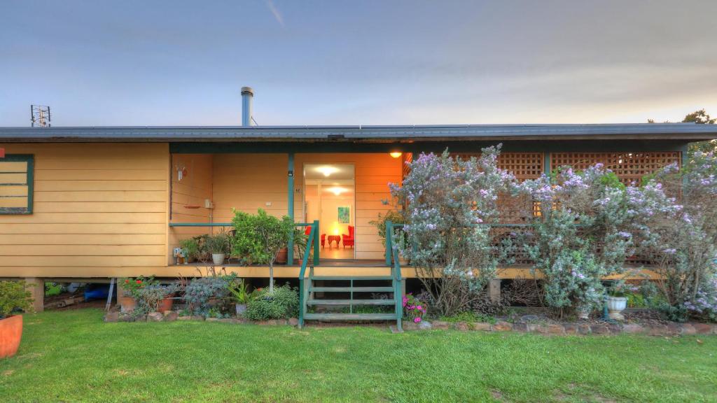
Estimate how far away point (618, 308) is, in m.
4.73
